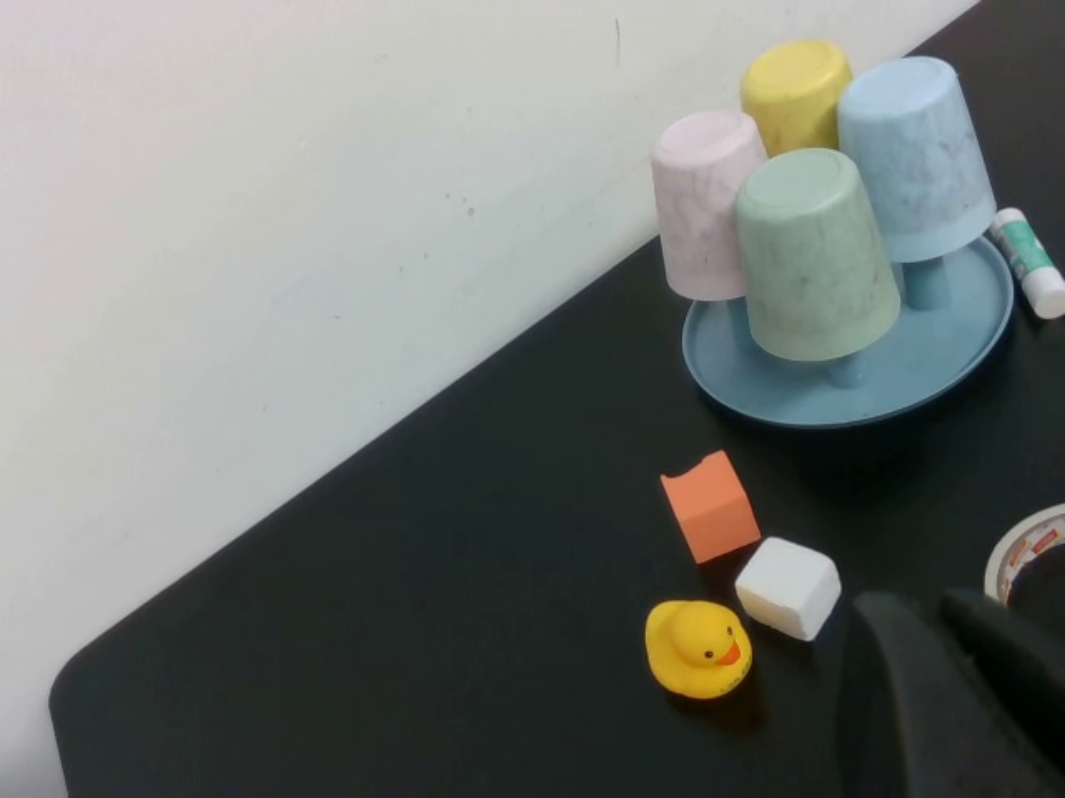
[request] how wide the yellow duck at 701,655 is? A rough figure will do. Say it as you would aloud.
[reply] forty-five millimetres
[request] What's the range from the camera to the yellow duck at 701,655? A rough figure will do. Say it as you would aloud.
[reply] four hundred twenty-seven millimetres
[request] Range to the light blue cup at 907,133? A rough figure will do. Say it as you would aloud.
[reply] four hundred eighty millimetres
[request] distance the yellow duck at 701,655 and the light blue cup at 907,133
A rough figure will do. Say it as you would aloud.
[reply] two hundred sixty-two millimetres
